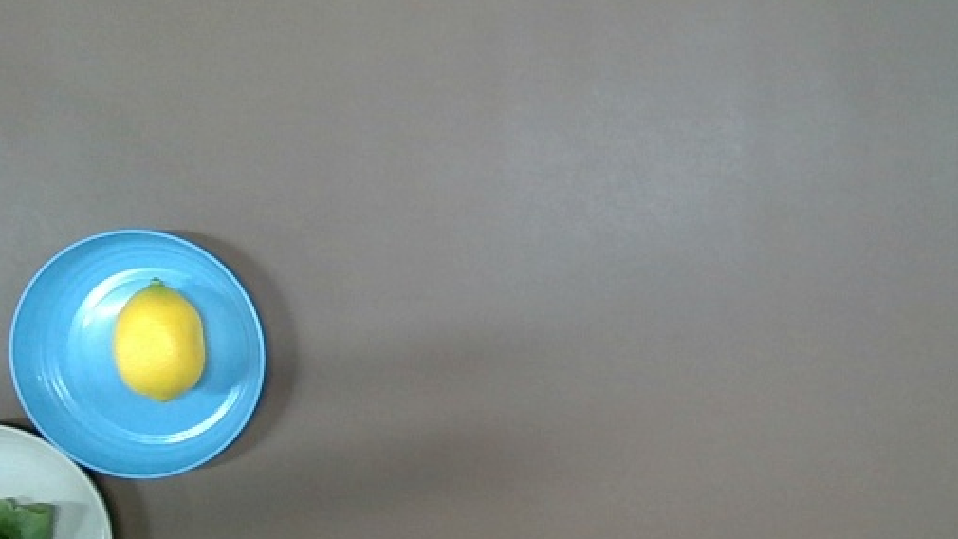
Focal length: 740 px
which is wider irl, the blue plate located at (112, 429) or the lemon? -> the blue plate
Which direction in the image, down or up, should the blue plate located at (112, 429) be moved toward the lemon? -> up
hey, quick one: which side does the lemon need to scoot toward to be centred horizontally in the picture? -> right
